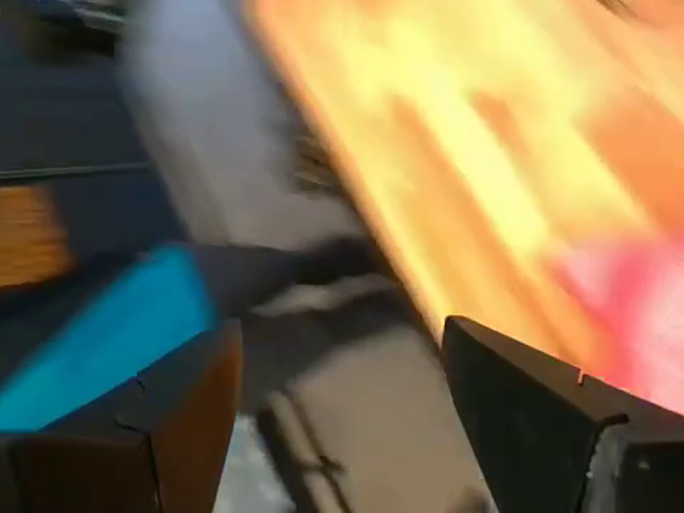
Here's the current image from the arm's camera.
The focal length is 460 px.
Q: how much further forward from the jaw tips to the pink towel seen at column 666, row 308
Measure in inches.
A: 6 in.
Q: Is the pink towel seen at column 666, row 308 leftwards compared to the claw? (Y/N)
A: N.
